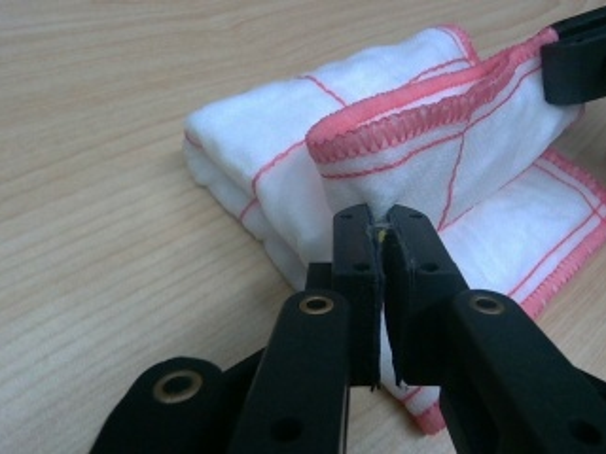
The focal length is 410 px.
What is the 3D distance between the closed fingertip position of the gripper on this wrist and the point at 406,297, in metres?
0.038

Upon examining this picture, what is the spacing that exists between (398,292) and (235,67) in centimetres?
16.3

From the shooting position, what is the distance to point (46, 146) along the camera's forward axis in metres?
0.162

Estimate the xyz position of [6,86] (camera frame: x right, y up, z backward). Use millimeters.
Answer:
(-121, 58, -179)

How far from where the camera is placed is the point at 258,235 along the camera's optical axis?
0.145 meters

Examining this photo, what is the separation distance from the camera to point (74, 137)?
0.548ft

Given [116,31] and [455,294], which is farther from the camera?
[116,31]

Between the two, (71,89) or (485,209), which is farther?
(71,89)

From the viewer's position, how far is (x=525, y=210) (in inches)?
6.42

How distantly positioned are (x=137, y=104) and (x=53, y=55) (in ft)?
0.161

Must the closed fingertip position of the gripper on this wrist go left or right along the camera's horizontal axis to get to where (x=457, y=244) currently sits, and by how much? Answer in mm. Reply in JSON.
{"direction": "right", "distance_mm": 39}

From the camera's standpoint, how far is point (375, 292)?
76mm

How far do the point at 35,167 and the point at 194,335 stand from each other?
8.9 centimetres

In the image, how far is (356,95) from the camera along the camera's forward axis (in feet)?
0.501

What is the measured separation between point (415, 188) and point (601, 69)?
0.308ft

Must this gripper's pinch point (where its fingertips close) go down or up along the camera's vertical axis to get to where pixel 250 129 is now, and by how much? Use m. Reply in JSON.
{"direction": "up", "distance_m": 0.040}

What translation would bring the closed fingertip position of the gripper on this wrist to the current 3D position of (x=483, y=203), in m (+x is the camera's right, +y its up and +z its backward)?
(0.055, 0.017, -0.051)

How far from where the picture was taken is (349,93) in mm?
153

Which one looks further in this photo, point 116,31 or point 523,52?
point 116,31

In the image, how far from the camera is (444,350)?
0.239 ft

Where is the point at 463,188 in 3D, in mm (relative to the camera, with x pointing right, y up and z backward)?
(49, 12, -122)

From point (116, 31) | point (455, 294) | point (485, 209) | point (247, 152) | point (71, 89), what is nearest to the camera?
point (455, 294)

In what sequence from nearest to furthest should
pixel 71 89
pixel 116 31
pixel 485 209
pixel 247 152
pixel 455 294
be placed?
pixel 455 294
pixel 247 152
pixel 485 209
pixel 71 89
pixel 116 31

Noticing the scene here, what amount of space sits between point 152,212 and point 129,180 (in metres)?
0.017

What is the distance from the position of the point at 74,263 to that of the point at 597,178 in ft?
0.754

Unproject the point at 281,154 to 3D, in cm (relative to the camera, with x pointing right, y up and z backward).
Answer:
(-0.7, 2.4, -13.4)

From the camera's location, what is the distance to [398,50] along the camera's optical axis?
0.173m
